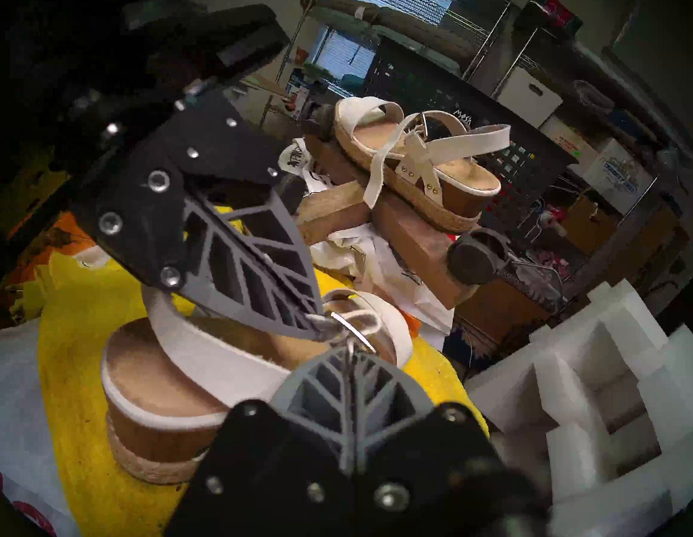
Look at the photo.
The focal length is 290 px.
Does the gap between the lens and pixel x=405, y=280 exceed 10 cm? yes
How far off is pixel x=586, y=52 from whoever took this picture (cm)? 130 cm
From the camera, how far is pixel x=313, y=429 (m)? 0.06 m
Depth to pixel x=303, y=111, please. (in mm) 2182 mm
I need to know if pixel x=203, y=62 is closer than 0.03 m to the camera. no
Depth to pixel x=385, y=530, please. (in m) 0.04 m
